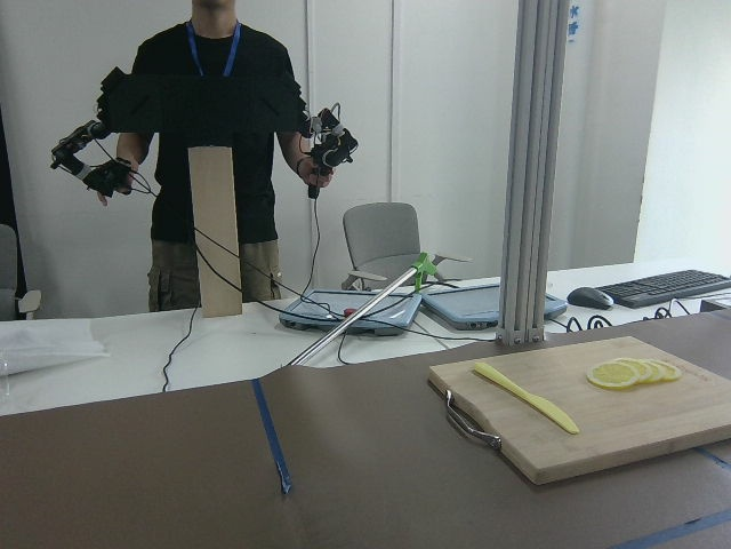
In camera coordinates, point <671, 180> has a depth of 2.45 metres.
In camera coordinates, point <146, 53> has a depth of 1.56 metres.
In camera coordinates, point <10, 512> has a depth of 0.45 metres.
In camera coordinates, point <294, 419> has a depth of 0.60 metres.
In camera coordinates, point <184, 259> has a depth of 1.57 metres.
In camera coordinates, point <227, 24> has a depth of 1.55 metres.
